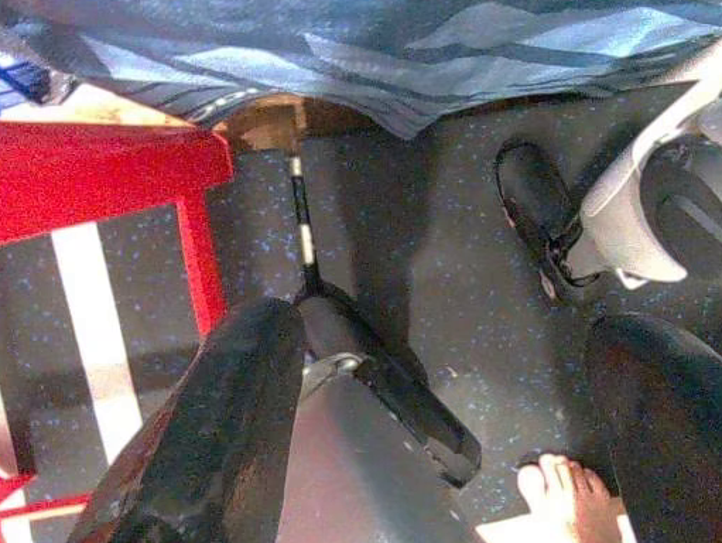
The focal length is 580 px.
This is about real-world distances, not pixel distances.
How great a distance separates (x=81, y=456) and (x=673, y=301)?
72.6 centimetres

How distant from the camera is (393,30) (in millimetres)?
277

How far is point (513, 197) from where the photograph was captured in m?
0.625

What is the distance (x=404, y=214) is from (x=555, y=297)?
20.2cm

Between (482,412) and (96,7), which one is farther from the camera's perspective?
(482,412)

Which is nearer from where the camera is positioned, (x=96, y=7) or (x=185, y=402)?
(x=185, y=402)

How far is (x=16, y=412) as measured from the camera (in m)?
0.657

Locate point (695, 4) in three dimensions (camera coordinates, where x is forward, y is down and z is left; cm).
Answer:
(31.9, -15.4, -19.4)

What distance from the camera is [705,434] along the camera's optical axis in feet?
0.213

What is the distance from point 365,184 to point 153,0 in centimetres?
40.6

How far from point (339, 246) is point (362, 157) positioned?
0.103 metres

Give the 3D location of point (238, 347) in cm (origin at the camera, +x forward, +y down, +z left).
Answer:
(7.6, 1.0, 1.6)

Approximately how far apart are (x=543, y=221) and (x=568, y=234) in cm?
3.3

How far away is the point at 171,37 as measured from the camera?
0.965ft

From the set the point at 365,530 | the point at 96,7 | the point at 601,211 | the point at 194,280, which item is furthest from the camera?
the point at 194,280

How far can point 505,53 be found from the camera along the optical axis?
325 mm

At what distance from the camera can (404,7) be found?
0.835 feet

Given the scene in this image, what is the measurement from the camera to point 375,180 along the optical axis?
64.4 centimetres

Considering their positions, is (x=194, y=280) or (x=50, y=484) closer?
(x=194, y=280)

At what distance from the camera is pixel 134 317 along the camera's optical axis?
0.643 m

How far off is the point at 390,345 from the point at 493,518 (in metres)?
0.266

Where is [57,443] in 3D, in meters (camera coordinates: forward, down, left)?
(0.664, 0.193, 0.341)

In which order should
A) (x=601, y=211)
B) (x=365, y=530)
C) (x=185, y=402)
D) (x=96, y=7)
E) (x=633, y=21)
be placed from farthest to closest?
(x=601, y=211)
(x=633, y=21)
(x=96, y=7)
(x=365, y=530)
(x=185, y=402)
